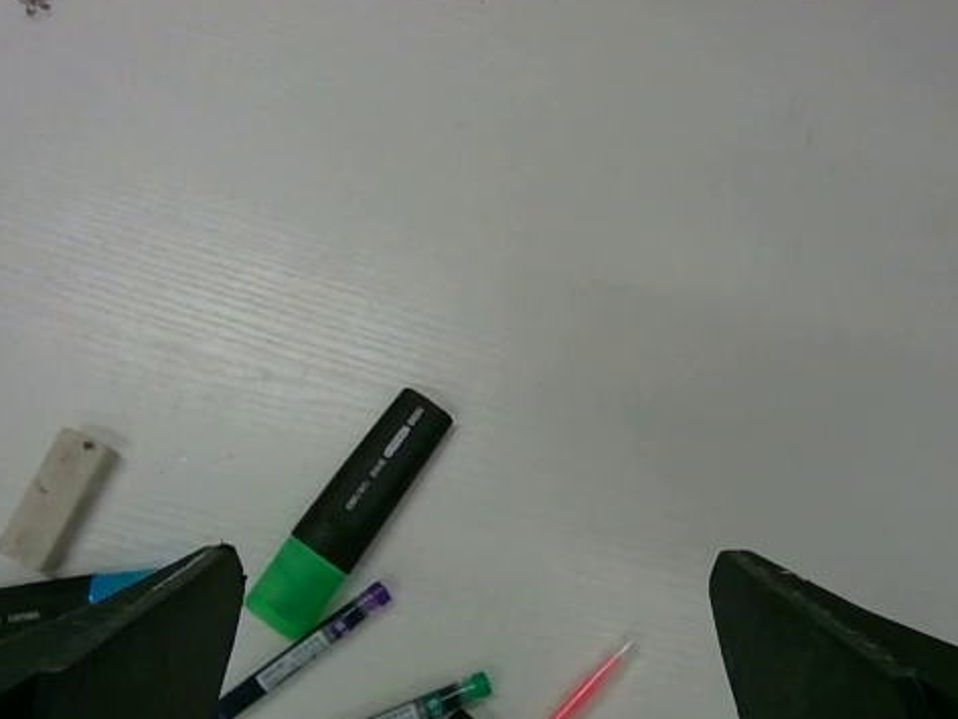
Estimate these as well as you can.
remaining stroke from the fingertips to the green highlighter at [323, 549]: 8.5 centimeters.
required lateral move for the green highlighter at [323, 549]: Left.
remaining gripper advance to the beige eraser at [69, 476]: 11.1 centimeters.
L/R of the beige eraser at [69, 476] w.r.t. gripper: Left.
